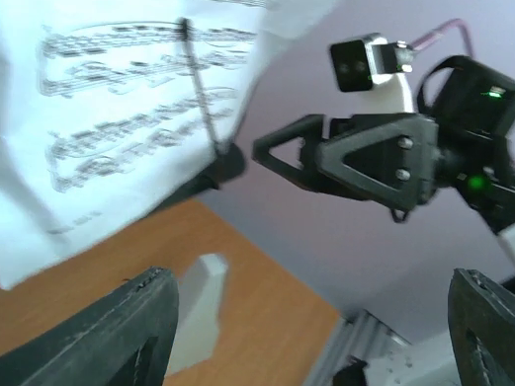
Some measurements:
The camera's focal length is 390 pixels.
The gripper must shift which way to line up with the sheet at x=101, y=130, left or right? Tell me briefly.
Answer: Looks like left.
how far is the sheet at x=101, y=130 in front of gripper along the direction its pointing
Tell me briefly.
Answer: About 10.1 centimeters along the axis.
